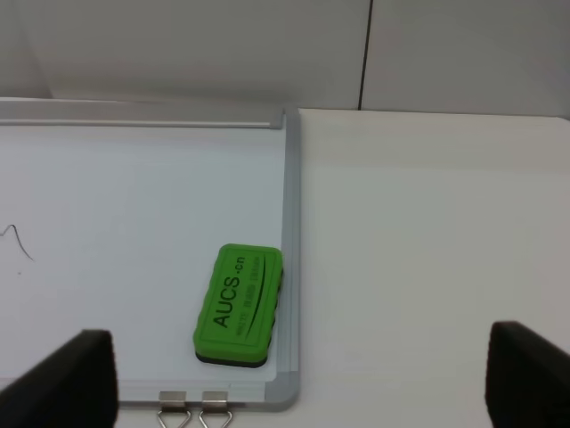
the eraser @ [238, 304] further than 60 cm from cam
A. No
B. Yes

A

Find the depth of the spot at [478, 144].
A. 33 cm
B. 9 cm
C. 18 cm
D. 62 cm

D

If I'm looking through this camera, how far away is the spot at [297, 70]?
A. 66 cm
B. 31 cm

A

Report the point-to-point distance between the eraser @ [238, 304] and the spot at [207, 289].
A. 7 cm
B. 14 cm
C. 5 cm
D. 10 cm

C

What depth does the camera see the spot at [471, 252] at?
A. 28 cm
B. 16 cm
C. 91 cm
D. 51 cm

D

